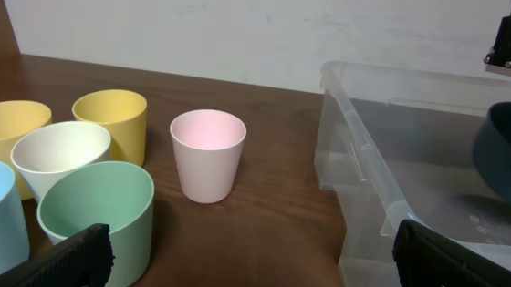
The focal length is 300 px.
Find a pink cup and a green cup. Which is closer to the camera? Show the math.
Pink cup: at (207, 131), depth ≈ 34.2 cm
Green cup: at (102, 194), depth ≈ 25.4 cm
Compare the depths: 25.4 < 34.2
Answer: green cup
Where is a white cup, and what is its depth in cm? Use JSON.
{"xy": [67, 145], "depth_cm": 29.2}
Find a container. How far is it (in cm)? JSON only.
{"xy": [402, 117], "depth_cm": 38.8}
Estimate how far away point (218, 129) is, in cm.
34.0
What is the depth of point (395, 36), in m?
0.536
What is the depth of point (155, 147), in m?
0.410
